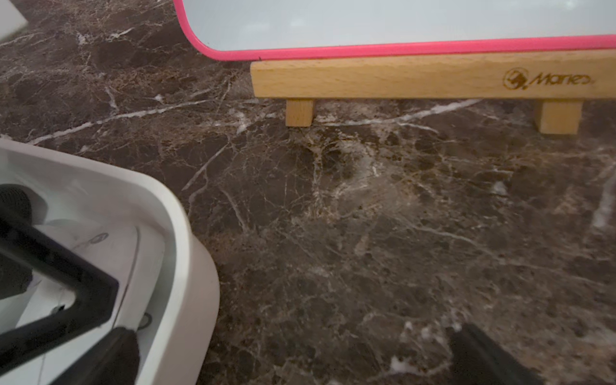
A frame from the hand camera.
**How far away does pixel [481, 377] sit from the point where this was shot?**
8cm

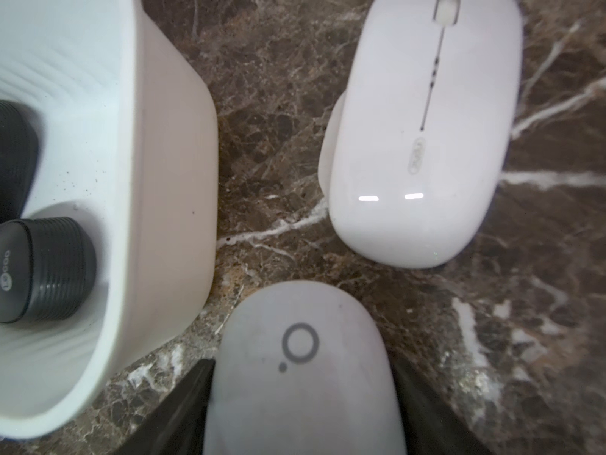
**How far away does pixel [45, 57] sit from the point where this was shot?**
14cm

